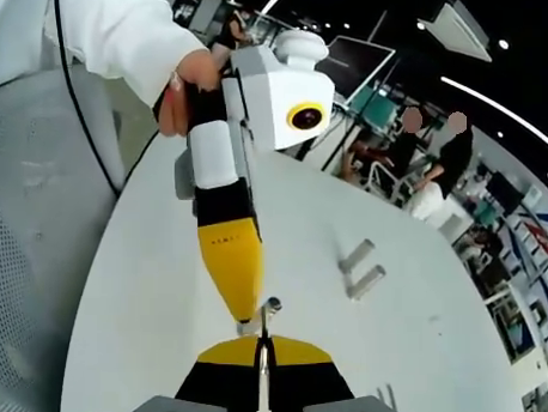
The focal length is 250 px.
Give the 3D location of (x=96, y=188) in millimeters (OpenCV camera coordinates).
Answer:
(-204, -24, 243)

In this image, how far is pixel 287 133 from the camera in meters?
0.182

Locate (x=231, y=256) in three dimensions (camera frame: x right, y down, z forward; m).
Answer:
(-0.018, 0.022, 0.108)

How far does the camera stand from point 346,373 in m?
0.237

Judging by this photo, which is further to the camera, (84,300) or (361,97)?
(361,97)

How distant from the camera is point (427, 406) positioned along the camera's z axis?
0.236 meters

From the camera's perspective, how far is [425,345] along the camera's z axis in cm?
34.1

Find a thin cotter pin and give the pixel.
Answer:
[265, 327]

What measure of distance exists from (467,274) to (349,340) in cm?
89.1

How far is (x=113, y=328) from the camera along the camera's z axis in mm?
161

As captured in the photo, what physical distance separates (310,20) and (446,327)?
4911 millimetres

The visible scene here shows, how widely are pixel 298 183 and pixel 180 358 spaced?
427mm

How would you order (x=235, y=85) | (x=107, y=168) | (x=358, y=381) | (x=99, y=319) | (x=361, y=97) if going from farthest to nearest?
(x=361, y=97) > (x=107, y=168) > (x=358, y=381) > (x=99, y=319) > (x=235, y=85)

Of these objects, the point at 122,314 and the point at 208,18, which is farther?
the point at 208,18

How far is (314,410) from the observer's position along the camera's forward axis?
0.166 feet

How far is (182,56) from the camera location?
0.153 m

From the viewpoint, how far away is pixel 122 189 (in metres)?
0.296

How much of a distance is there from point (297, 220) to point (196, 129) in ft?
1.079
